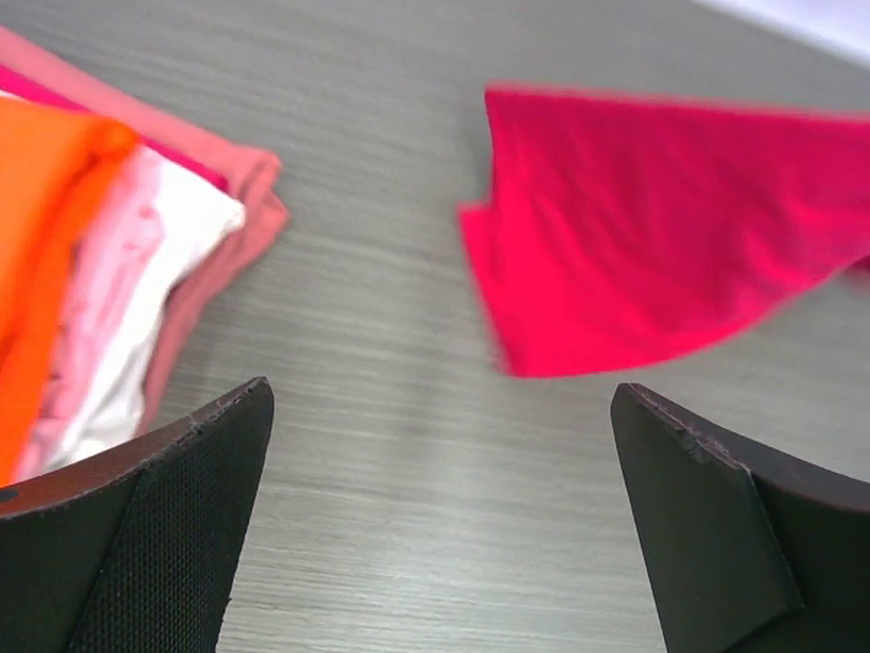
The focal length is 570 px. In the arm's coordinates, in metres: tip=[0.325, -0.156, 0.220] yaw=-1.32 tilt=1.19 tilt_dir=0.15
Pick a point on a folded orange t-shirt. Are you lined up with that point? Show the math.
Folded orange t-shirt: pixel (39, 195)
Where the gripper would land if lowered straight down: (362, 458)
Gap right in the image ≈ -0.143 m
Gap up in the image ≈ 0.088 m
Image right, in the arm's axes = (cos(yaw), sin(yaw)) = (cos(-1.32), sin(-1.32)) = (0.248, -0.969)
Image up, in the arm's axes = (-sin(yaw), cos(yaw)) = (0.969, 0.248)
Move = gap right × image right + gap up × image up = -0.143 × (0.248, -0.969) + 0.088 × (0.969, 0.248) = (0.050, 0.160) m
New position = tip + move = (0.325, -0.156) + (0.050, 0.160) = (0.375, 0.004) m
Length of the move = √(0.050² + 0.160²) = 0.168 m
Lined up (within 0.02 m)? 0.168 ≥ 0.02, so no
